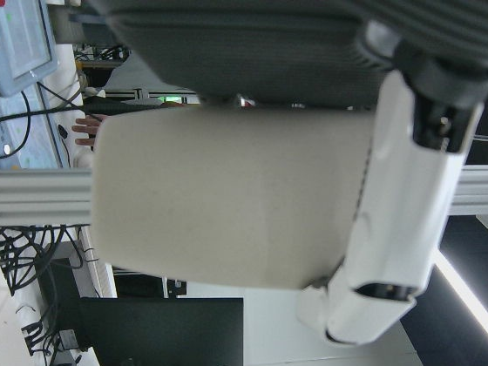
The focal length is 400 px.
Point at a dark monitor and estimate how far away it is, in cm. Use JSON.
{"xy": [163, 349], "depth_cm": 85.7}
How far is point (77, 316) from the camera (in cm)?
85.3
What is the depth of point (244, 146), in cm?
10.0
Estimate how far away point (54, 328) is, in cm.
84.0
